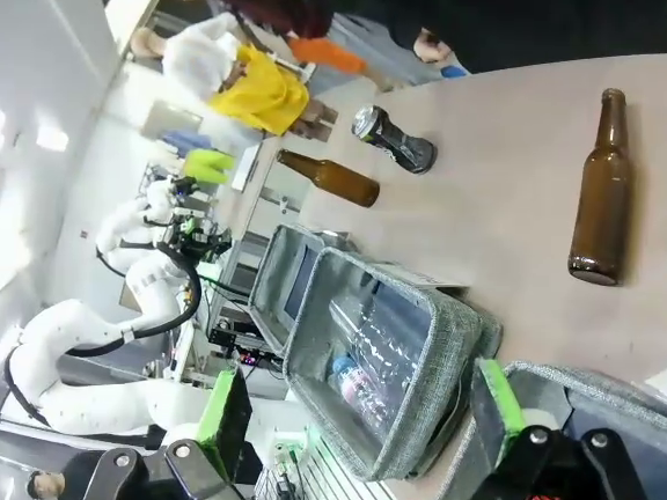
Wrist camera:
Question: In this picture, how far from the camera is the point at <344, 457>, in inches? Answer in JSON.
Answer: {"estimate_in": 18.0}

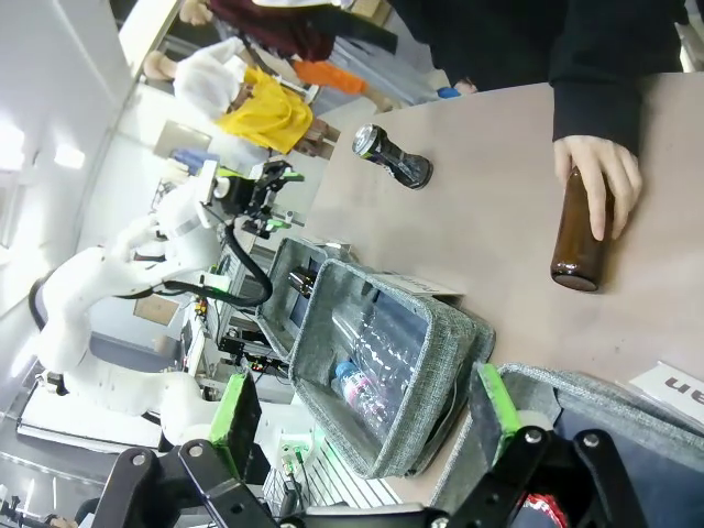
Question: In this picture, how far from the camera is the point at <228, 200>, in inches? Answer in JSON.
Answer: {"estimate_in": 28.4}

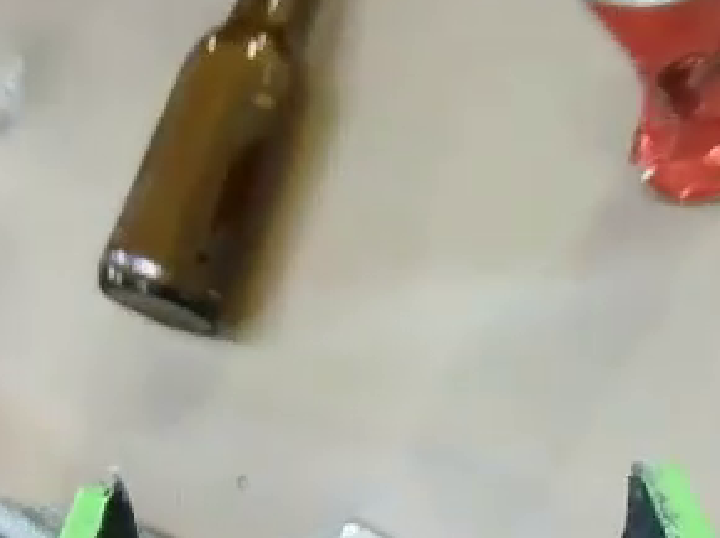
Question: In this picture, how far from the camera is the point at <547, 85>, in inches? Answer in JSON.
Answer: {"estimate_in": 13.8}

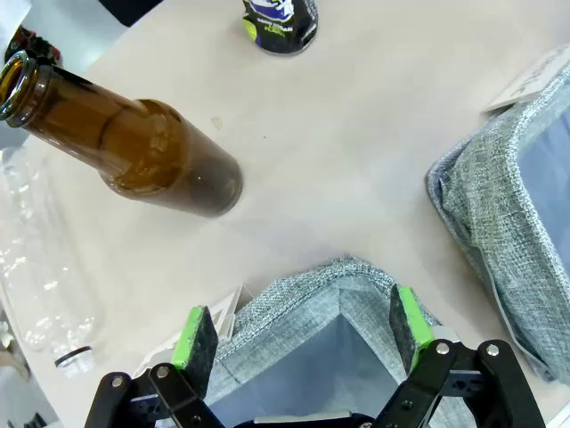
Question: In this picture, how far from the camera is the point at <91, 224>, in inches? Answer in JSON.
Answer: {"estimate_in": 10.9}

